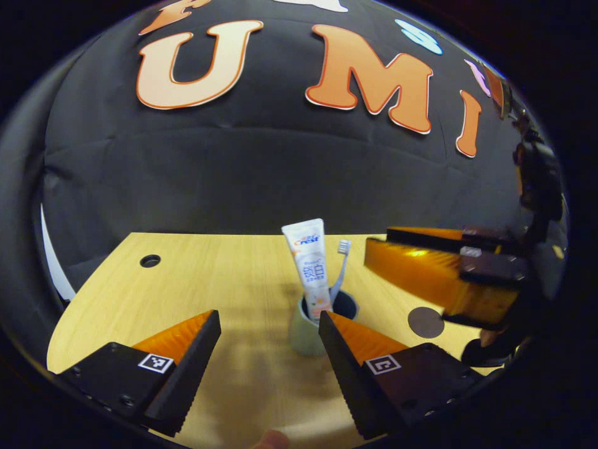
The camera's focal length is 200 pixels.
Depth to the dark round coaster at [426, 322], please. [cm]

27.1

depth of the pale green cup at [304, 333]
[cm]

20.3

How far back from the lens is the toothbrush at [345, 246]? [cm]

28.0

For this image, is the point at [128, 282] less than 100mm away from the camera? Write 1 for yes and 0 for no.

0

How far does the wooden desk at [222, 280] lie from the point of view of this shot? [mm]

338

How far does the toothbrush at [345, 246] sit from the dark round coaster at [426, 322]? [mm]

242

